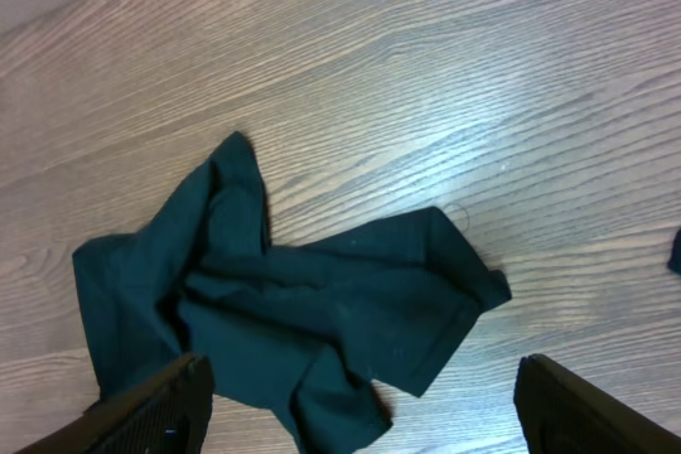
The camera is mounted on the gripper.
Would you say the fabric near [348, 309] is less than 0.1 m from the gripper's fingertips? (Y/N) -> N.
